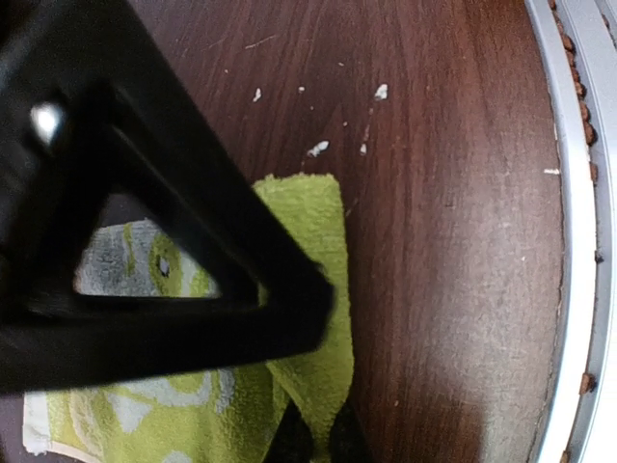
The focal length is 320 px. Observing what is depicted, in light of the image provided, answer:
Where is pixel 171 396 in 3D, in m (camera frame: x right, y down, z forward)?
(-0.058, 0.062, 0.110)

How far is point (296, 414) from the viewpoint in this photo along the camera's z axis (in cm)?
7.9

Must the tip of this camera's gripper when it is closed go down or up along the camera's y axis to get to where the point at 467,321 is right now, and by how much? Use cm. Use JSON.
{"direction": "up", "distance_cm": 2.8}

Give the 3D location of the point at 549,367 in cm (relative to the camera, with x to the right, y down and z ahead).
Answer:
(7.6, 4.1, 8.1)

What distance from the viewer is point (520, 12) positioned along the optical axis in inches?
3.94

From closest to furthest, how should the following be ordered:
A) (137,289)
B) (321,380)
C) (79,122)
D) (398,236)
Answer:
1. (79,122)
2. (321,380)
3. (398,236)
4. (137,289)

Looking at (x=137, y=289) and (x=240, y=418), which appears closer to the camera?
(x=240, y=418)

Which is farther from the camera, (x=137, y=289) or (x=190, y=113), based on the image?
(x=137, y=289)

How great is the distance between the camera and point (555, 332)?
83 millimetres

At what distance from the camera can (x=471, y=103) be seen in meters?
0.10

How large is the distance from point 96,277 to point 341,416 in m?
0.12

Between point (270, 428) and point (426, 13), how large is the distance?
0.18 m

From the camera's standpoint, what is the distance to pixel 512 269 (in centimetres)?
9.1

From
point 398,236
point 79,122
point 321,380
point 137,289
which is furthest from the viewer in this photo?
point 137,289

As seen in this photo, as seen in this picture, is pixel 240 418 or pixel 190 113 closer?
pixel 190 113

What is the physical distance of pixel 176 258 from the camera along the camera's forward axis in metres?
0.12

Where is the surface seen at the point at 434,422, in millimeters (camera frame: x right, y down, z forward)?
(38, 59, 90)

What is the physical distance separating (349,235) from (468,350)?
5.4 cm

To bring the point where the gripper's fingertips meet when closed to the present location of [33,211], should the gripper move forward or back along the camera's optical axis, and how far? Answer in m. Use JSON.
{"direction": "back", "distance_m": 0.063}

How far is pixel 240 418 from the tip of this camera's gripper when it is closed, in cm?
2.9

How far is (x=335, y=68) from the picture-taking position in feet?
0.39

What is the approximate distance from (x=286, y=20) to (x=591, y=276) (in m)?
0.17

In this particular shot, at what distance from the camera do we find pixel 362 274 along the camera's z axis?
10.5 cm

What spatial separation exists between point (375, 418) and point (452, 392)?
2.7cm

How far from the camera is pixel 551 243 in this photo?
0.287 ft

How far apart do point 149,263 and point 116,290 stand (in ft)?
0.08

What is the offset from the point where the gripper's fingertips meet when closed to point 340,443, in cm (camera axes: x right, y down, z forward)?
(0.5, -0.6, -2.7)
